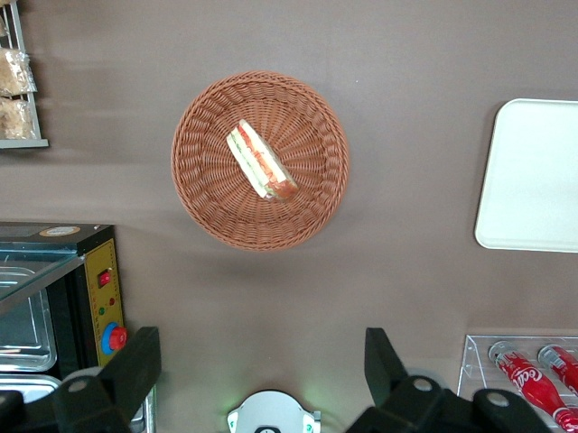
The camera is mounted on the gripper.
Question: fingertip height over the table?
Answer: approx. 48.6 cm

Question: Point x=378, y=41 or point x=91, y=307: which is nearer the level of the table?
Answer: point x=378, y=41

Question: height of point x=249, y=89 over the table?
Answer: approx. 3.5 cm

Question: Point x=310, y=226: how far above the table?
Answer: approx. 5.4 cm

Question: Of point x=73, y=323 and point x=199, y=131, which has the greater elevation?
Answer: point x=73, y=323

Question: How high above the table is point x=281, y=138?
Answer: approx. 1.6 cm

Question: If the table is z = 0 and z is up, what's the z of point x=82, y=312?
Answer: approx. 12.8 cm

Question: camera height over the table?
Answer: approx. 63.1 cm

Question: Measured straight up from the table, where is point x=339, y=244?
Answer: approx. 0.0 cm

